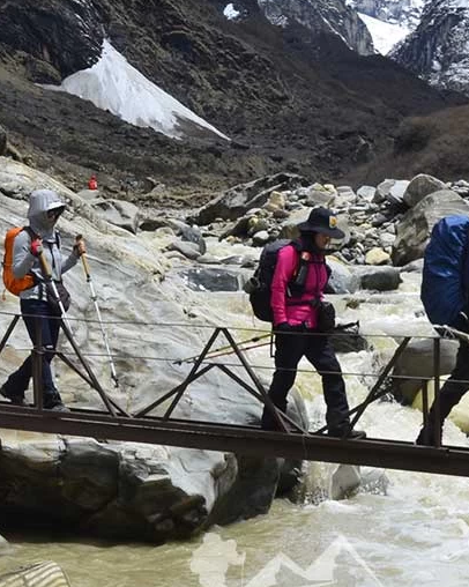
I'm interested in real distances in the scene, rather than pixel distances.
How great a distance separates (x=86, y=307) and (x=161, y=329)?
83cm

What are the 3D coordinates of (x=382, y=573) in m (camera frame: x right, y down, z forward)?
(1.24, 2.33, 8.64)

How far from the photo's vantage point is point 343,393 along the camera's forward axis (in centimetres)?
733

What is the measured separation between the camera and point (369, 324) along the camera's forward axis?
630 inches

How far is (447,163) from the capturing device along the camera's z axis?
49.7 metres

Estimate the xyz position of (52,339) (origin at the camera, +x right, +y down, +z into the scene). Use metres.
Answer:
(-1.50, 0.37, 8.64)

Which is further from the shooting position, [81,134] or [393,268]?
[81,134]

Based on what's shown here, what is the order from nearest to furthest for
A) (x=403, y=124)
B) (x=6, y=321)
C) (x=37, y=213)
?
(x=37, y=213) < (x=6, y=321) < (x=403, y=124)

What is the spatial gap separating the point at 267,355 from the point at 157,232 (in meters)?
15.8

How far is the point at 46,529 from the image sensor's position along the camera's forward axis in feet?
30.9

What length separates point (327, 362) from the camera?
24.2 feet

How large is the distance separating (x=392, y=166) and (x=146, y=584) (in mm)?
51048

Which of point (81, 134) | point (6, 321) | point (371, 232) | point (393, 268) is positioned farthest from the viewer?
point (81, 134)

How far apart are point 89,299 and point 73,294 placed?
0.19 meters

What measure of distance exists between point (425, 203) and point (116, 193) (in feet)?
130

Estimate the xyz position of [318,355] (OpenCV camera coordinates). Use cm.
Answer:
(60, 44, 739)

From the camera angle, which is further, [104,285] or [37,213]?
[104,285]

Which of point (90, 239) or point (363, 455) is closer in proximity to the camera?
point (363, 455)

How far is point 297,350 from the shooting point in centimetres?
739

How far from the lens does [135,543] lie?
929 centimetres

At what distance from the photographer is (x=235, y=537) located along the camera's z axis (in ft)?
31.3

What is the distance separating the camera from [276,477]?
33.7ft

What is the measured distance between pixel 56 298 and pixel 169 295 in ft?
11.6
